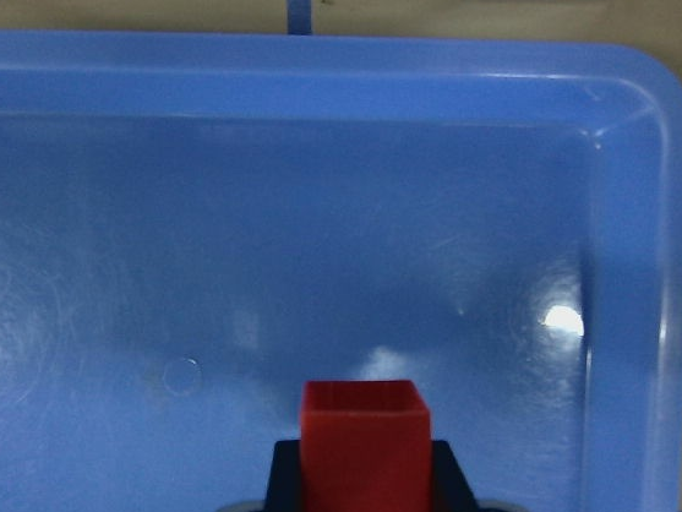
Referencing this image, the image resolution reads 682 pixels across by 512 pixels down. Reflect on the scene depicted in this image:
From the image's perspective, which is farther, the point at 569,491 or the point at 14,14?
the point at 569,491

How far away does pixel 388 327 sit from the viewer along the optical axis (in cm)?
23.9

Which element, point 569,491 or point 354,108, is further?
point 569,491

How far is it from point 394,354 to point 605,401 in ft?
0.299

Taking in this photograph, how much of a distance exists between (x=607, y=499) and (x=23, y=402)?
0.249 meters

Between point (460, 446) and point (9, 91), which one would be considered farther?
point (460, 446)

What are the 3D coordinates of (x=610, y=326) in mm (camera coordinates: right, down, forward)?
(112, 29, 239)

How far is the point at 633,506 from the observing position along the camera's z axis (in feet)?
0.754

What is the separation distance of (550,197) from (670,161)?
1.77 inches

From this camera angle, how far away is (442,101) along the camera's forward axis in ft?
0.725

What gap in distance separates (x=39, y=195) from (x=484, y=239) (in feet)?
0.604

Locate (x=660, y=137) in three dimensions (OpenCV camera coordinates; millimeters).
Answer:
(121, -45, 218)

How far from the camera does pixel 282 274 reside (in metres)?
0.235

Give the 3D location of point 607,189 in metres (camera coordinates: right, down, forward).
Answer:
(0.111, -0.028, 0.240)

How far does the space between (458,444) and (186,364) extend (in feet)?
0.397

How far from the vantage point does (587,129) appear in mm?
239

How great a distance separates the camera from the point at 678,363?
0.220 meters

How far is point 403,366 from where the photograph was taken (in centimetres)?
24.1

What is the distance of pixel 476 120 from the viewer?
0.236 metres

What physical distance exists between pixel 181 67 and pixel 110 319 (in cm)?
10.7

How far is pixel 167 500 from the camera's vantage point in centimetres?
23.8
